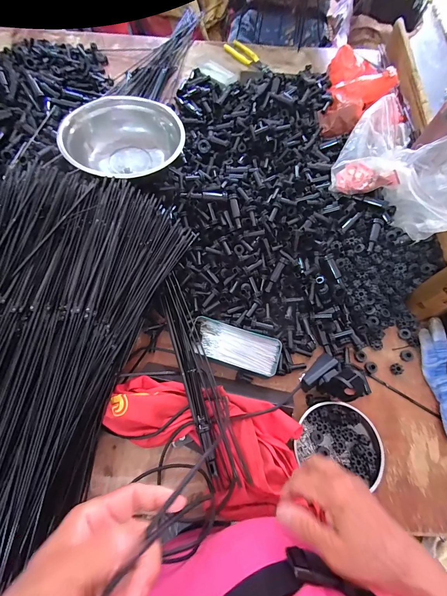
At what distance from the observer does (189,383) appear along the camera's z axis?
1.395 feet

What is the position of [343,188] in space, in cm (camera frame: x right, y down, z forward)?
(23.3, -21.2, 54.1)

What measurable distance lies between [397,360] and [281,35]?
1154mm

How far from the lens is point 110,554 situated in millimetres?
202

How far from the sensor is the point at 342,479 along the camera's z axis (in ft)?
0.91

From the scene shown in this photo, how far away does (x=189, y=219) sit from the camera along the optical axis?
1.743 ft

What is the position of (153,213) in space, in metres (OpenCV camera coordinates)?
(-0.116, -0.140, 0.463)

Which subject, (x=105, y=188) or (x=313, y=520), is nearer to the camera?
(x=313, y=520)

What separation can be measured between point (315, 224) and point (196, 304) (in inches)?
10.37

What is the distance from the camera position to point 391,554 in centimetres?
23.0

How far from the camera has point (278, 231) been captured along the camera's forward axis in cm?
51.7

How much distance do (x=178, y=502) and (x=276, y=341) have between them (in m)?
0.30

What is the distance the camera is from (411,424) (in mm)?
464

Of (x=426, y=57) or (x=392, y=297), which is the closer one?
(x=392, y=297)

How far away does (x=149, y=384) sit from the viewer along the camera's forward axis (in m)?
0.44

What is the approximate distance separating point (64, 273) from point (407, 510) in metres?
0.61

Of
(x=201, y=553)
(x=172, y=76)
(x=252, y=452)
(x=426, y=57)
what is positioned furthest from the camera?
(x=426, y=57)

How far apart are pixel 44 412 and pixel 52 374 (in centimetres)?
4.7

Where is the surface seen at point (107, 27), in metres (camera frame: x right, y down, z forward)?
(-0.630, -1.473, 1.524)

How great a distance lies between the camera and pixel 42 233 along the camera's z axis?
0.42 metres

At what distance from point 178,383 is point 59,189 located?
35.7 centimetres

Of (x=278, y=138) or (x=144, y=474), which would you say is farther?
(x=278, y=138)

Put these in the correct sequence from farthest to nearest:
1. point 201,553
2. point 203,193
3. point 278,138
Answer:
point 278,138
point 203,193
point 201,553
